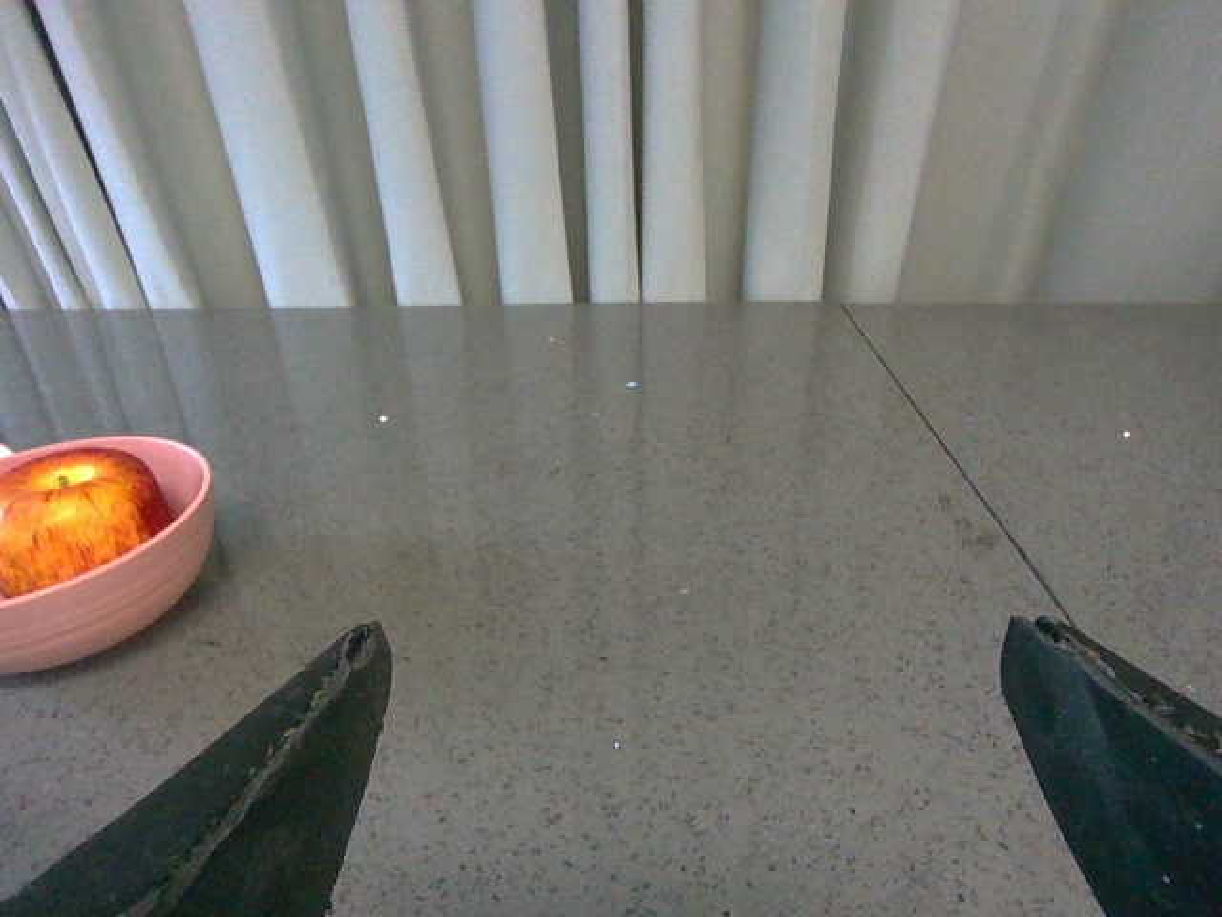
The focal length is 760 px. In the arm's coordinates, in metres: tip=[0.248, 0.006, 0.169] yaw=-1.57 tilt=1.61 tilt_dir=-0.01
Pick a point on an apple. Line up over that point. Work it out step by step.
Apple: pixel (75, 514)
Going straight down, the gripper lands: below the image
Offset right in the image ≈ -0.242 m
Offset up in the image ≈ 0.198 m
Image right, in the arm's axes = (cos(yaw), sin(yaw)) = (cos(-1.57), sin(-1.57)) = (0.001, -1.000)
Image up, in the arm's axes = (-sin(yaw), cos(yaw)) = (1.000, 0.001)
Move = offset right × image right + offset up × image up = -0.242 × (0.001, -1.000) + 0.198 × (1.000, 0.001) = (0.198, 0.242) m
Goal = tip + move = (0.248, 0.006) + (0.198, 0.242) = (0.446, 0.248) m
Distance to move = √(0.198² + 0.242²) = 0.313 m
Lined up before the move (within 0.02 m)? 0.313 ≥ 0.02, so no
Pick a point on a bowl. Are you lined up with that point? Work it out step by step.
Bowl: pixel (113, 585)
Going straight down, the gripper lands: below the image
Offset right in the image ≈ -0.208 m
Offset up in the image ≈ 0.163 m
Image right, in the arm's axes = (cos(yaw), sin(yaw)) = (cos(-1.57), sin(-1.57)) = (0.001, -1.000)
Image up, in the arm's axes = (-sin(yaw), cos(yaw)) = (1.000, 0.001)
Move = offset right × image right + offset up × image up = -0.208 × (0.001, -1.000) + 0.163 × (1.000, 0.001) = (0.163, 0.208) m
Goal = tip + move = (0.248, 0.006) + (0.163, 0.208) = (0.411, 0.214) m
Distance to move = √(0.163² + 0.208²) = 0.264 m
Lined up (within 0.02 m)? 0.264 ≥ 0.02, so no
